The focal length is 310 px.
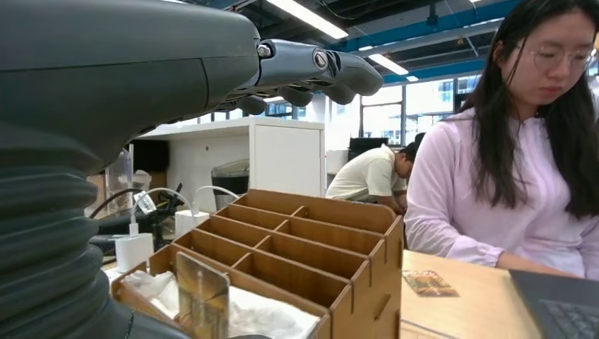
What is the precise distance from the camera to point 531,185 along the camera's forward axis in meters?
0.621

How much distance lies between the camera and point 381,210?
263 mm

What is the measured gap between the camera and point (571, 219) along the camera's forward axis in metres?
0.624

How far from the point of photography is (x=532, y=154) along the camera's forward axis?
63.6 cm

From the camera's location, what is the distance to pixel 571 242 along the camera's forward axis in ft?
2.071

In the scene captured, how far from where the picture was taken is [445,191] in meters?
0.690

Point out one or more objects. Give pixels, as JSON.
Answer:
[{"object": "box", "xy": [374, 275]}, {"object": "brownish card", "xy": [203, 293]}]

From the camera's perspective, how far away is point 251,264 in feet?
0.849
